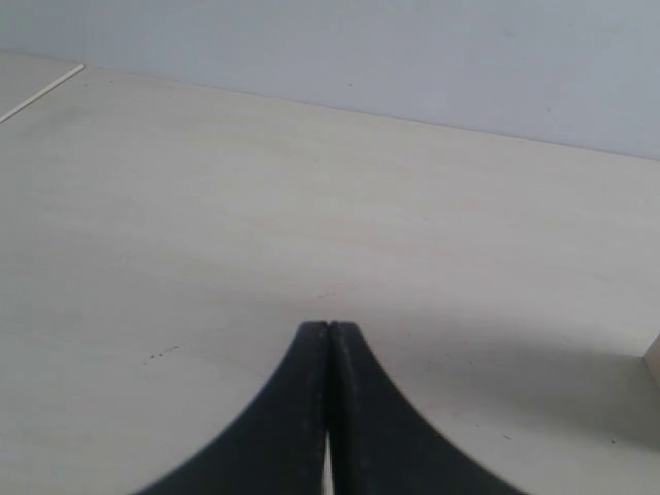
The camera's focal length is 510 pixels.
Find the depth of the spot at (31, 218). (in mm) Format: JSON
=> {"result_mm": 412}
Find the depth of the spot at (398, 405). (in mm) Format: JSON
=> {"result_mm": 82}
Find the depth of the spot at (354, 419). (in mm) Format: JSON
=> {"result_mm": 77}
Find the depth of the spot at (376, 316). (in mm) Format: JSON
=> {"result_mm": 371}
Find the depth of the spot at (633, 374). (in mm) Format: JSON
=> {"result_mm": 360}
Find the depth of the spot at (585, 87). (in mm) Format: JSON
=> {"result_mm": 628}
